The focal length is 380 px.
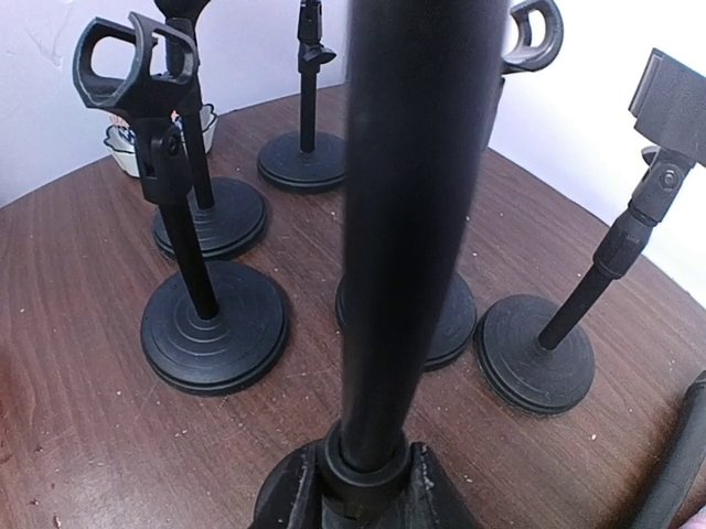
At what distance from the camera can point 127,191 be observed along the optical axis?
359 millimetres

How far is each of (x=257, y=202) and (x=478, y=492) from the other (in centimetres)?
30.2

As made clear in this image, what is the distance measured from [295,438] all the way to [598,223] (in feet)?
1.459

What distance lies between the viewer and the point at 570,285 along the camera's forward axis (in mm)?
337

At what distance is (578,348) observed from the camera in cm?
26.3

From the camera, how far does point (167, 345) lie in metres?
0.229

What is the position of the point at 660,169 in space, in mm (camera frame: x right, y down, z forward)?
(152, -47, 142)

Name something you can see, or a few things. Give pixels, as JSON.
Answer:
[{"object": "black microphone", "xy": [408, 220]}]

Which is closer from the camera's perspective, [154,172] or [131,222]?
[154,172]

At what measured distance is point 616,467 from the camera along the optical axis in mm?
210

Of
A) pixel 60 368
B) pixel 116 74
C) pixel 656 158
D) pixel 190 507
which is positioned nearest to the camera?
pixel 656 158

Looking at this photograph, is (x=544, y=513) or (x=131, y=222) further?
(x=131, y=222)

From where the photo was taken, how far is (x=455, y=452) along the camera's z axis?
21.9cm

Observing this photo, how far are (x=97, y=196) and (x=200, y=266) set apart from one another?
0.840ft

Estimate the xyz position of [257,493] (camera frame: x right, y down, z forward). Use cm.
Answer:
(-6.0, 13.8, 18.8)

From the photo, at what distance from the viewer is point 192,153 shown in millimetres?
276

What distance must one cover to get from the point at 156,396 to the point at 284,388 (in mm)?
91

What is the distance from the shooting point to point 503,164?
48.5 cm
